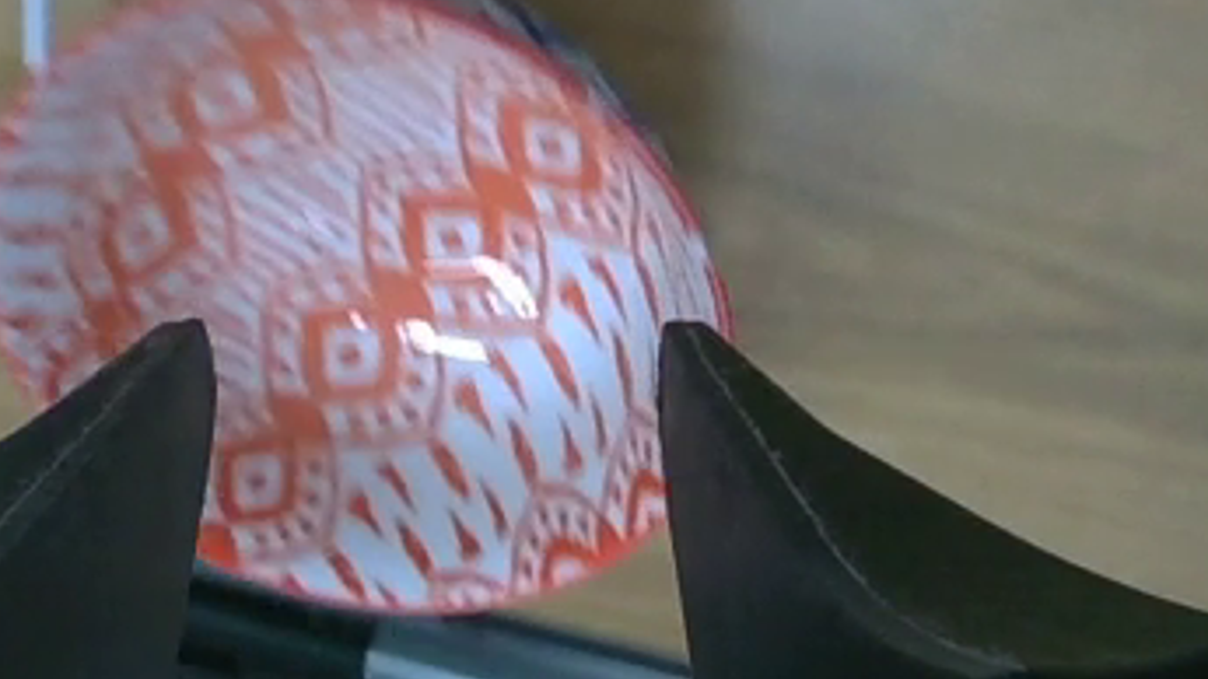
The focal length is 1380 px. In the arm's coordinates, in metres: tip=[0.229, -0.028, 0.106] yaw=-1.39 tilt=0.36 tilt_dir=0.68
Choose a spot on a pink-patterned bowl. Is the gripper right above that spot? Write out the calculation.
Pink-patterned bowl: at (432, 250)
Going straight down, the gripper lands at: (520, 74)
Gap right in the picture ~ -0.016 m
Gap up in the picture ~ -0.036 m
Picture right, in the arm's axes = (cos(yaw), sin(yaw)) = (cos(-1.39), sin(-1.39)) = (0.180, -0.984)
Picture up, in the arm's axes = (-sin(yaw), cos(yaw)) = (0.984, 0.180)
Move = gap right * picture right + gap up * picture up = -0.016 * (0.180, -0.984) + (-0.036) * (0.984, 0.180) = (-0.038, 0.009) m
New position = tip + move = (0.229, -0.028) + (-0.038, 0.009) = (0.191, -0.019) m
Distance to move = sqrt((-0.038)**2 + 0.009**2) = 0.039 m
Lined up (within 0.02 m)? 0.039 >= 0.02, so no
